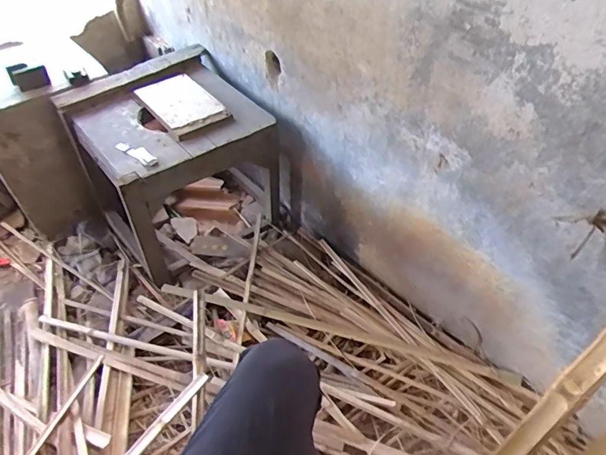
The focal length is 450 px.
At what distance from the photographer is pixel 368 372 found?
1.057 meters

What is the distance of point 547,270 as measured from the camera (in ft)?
2.636

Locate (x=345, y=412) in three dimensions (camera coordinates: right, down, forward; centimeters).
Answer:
(9.5, 41.2, 100.9)

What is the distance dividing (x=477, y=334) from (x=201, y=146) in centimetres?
76.0

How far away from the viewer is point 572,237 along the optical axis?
28.89 inches

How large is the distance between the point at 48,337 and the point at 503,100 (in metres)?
1.082

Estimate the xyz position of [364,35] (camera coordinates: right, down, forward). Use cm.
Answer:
(11.5, -35.9, 85.0)

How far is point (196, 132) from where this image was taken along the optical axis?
1074 millimetres

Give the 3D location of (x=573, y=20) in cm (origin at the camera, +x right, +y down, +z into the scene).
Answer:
(34.3, -26.1, 57.4)

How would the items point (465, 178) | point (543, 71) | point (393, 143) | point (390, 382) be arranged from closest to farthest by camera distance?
1. point (543, 71)
2. point (465, 178)
3. point (393, 143)
4. point (390, 382)

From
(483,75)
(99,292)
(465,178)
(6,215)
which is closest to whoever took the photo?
(483,75)

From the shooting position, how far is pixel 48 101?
41.93 inches

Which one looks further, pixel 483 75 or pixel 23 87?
pixel 23 87

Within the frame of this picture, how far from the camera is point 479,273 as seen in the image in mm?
939

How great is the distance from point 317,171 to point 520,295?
583mm

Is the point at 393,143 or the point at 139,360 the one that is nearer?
the point at 393,143

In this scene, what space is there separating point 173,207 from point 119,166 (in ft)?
1.523

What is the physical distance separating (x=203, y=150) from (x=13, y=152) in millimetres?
465

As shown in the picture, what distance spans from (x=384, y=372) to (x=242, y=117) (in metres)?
0.704

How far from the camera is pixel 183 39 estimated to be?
136.1 cm

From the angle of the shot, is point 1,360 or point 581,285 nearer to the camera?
point 581,285

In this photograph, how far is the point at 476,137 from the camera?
30.44 inches

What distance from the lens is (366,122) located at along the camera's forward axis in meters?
0.973
